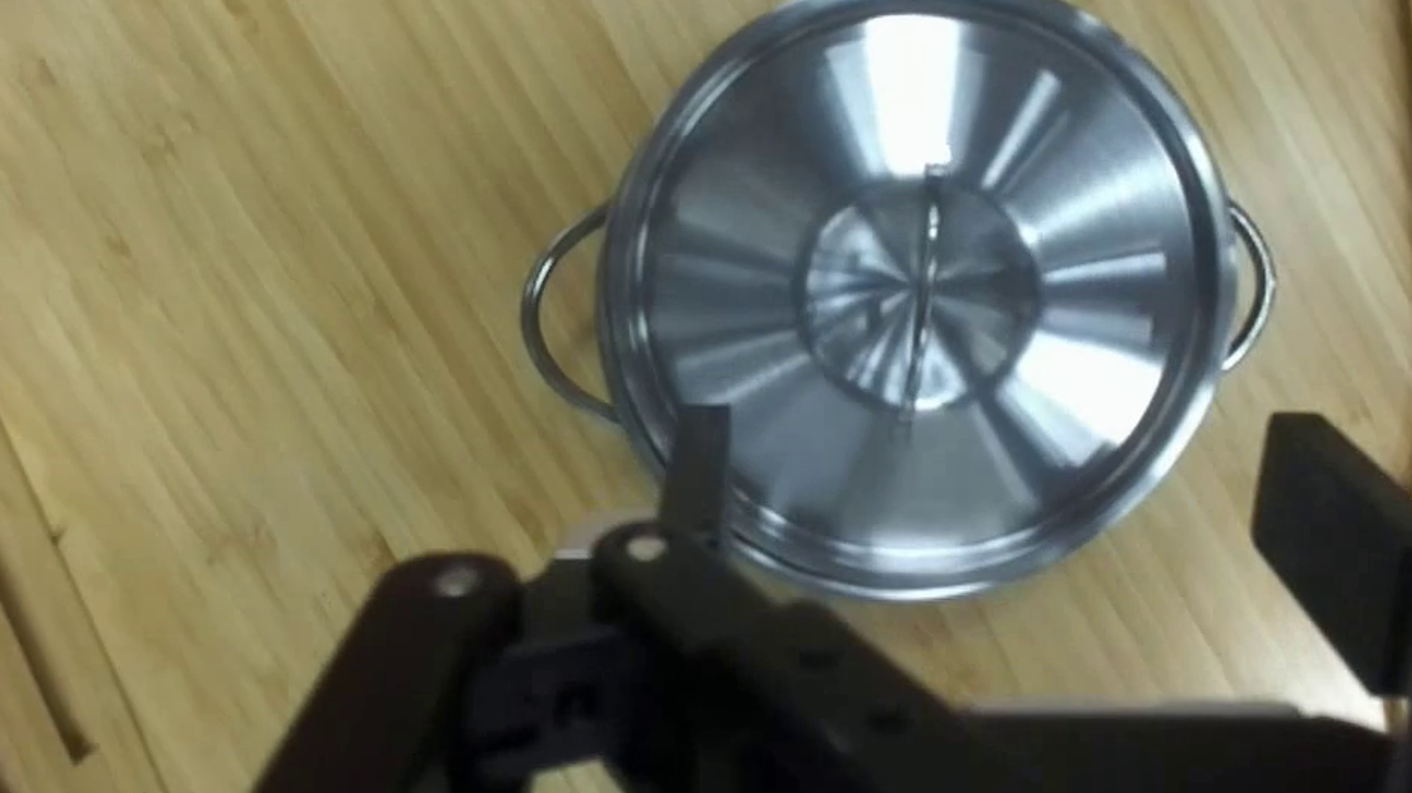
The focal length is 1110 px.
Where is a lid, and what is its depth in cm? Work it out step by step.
Pixel: (917, 262)
Endpoints: (704, 64), (1137, 497)
Span in pixels = √((1137 - 704)² + (497 - 64)²) = 612 px
Real span ≈ 11.5 cm
Depth = focal length × real span / span in pixels = 1110 × 11.5 / 612 = 20.9 cm
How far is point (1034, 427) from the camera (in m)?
0.21
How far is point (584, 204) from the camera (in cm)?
27.3
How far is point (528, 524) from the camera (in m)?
0.28
